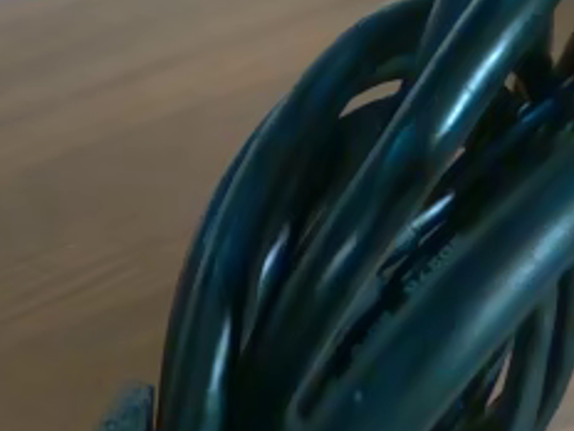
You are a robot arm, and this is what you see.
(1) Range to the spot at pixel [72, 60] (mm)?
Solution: 513 mm
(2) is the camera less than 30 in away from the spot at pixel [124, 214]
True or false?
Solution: true
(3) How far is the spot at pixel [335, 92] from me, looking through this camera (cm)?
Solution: 9.2 cm
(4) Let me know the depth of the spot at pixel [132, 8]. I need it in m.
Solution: 0.538 m
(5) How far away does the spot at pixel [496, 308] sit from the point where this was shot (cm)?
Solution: 7.0 cm
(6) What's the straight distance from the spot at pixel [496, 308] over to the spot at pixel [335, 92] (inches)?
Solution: 1.3 in
